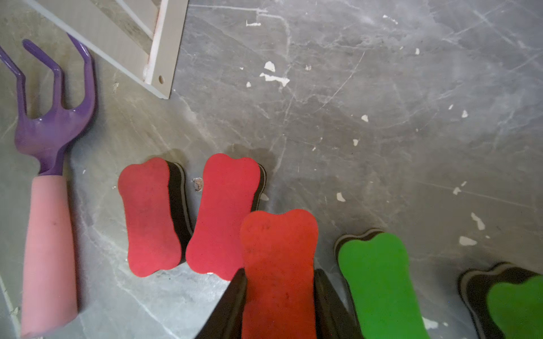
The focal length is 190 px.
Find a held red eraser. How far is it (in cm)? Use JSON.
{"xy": [279, 249], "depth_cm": 8.9}
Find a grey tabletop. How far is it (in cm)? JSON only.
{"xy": [382, 117], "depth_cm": 13.6}
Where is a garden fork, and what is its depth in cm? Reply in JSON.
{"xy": [50, 235], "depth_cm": 13.5}
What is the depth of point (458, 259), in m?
0.12
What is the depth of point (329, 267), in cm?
12.6
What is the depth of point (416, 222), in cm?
12.4
